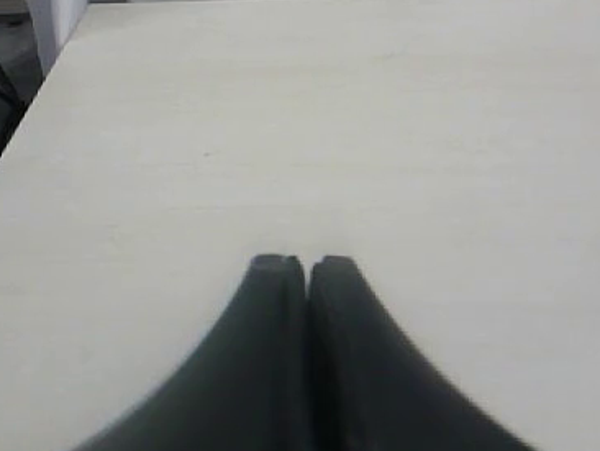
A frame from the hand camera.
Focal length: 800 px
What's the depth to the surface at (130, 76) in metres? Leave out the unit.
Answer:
0.559
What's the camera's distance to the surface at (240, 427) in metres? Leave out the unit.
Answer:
0.073
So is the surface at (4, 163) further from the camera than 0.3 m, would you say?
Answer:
yep
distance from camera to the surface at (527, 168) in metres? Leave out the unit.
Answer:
0.455
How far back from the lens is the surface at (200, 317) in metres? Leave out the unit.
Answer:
0.378
